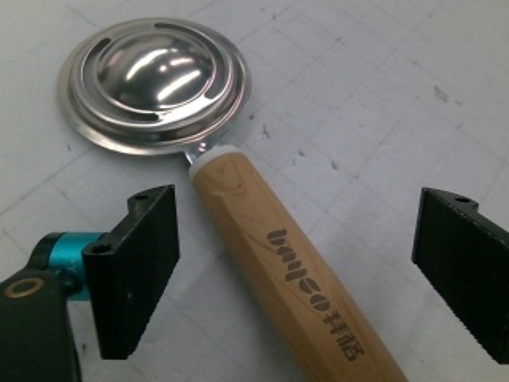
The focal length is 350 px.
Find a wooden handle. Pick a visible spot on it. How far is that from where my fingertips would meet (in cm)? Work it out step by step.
Where the fingertips would meet: at (292, 213), depth ≈ 11.4 cm
Wooden handle: at (341, 354), depth ≈ 8.7 cm
Ahead = object depth − fingertip depth = 8.7 − 11.4 = -2.7 cm
Right of the fingertips ≈ 1.0 cm
Down from the fingertips ≈ 3.4 cm
Straight-line distance = √(ahead² + right² + down²) = √((-2.7)² + 1.0² + 3.4²) = 4.5 cm
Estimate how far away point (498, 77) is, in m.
0.18
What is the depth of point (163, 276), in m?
0.09
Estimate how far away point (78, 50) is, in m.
0.14
